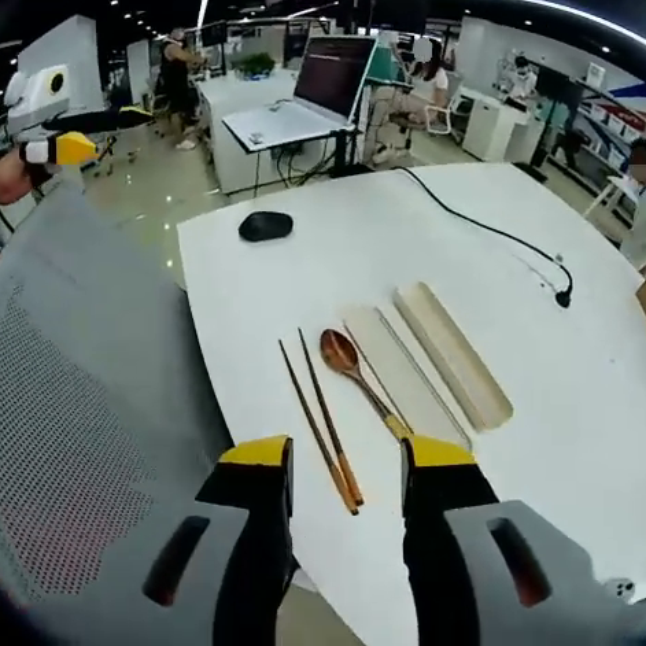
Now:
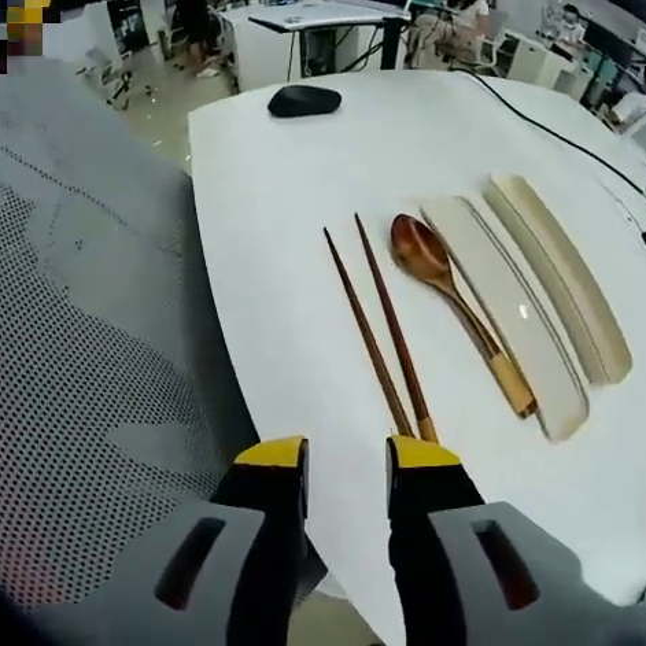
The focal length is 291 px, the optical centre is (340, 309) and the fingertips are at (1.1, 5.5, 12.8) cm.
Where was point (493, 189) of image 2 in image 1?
[398, 298]
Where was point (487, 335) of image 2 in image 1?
[382, 403]
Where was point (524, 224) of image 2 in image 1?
[418, 322]
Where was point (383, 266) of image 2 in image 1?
[315, 364]
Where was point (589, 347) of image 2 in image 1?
[468, 403]
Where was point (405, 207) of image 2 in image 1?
[333, 320]
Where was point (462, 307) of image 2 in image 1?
[366, 388]
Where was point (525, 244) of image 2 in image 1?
[420, 336]
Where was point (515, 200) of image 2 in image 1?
[413, 305]
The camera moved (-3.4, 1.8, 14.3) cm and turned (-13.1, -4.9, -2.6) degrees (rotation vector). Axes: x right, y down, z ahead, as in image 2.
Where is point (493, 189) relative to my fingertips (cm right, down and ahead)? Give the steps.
Match in image 1: (398, 298)
Lens distortion: too large to triangulate
Depth by eye ≈ 25.4 cm
Right of the camera ≈ 15.8 cm
Down from the camera ≈ -12.5 cm
From the fingertips = (right, down, depth) - fingertips = (15.8, -12.5, 25.4) - (1.1, 5.5, 12.8) = (14.7, -18.0, 12.6) cm
Is that point where the fingertips would close? no
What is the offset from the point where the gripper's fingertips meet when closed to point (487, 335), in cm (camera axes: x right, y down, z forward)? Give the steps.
Match in image 1: (382, 403)
Lens distortion: too large to triangulate
Depth by eye ≈ 19.4 cm
Right of the camera ≈ 10.8 cm
Down from the camera ≈ 1.9 cm
From the fingertips = (right, down, depth) - fingertips = (10.8, 1.9, 19.4) - (1.1, 5.5, 12.8) = (9.7, -3.6, 6.6) cm
Is that point where the fingertips would close? no
